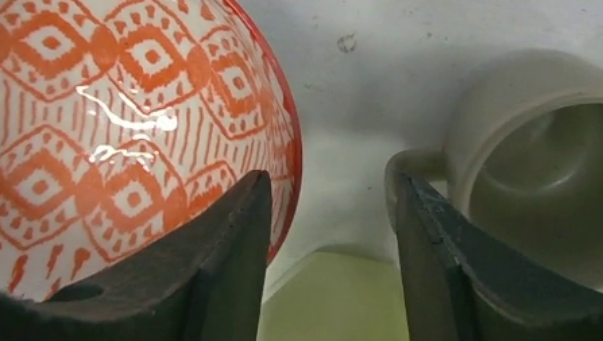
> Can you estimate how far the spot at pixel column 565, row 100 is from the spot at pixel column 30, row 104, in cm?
14.6cm.
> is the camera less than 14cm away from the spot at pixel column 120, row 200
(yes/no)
No.
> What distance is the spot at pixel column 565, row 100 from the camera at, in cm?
14.0cm.
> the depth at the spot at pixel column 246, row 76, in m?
0.165m.
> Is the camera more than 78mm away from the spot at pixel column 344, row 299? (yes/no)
Yes.
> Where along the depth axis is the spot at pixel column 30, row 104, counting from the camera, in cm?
17.1cm.
